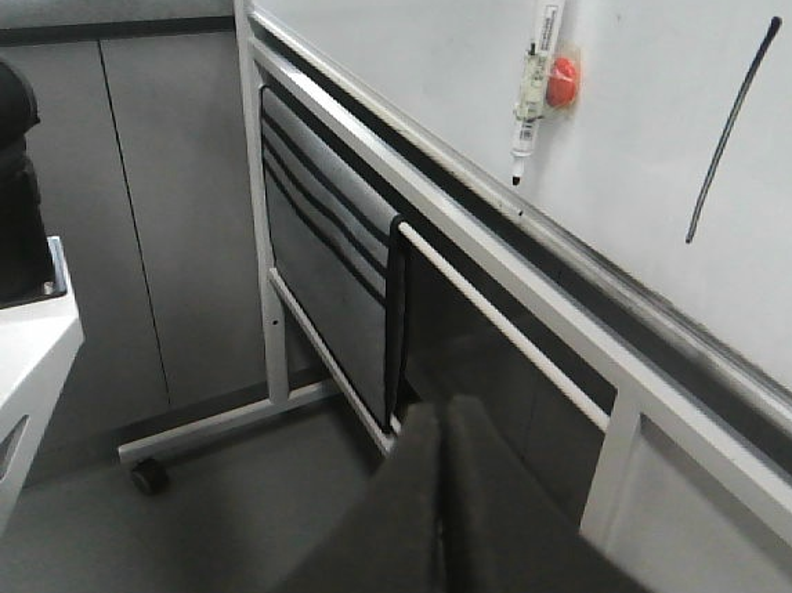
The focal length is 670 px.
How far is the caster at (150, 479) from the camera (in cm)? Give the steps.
Real size ≈ 7.0 cm
Edge pixels: (141, 460), (158, 494)
Size in pixels = √((158 - 141)² + (494 - 460)²) = 38 px
Depth = focal length · real size / size in pixels = 670 · 7.0 / 38 = 123.4 cm
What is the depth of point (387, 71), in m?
0.599
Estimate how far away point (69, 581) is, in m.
1.128
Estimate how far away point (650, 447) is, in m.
0.411
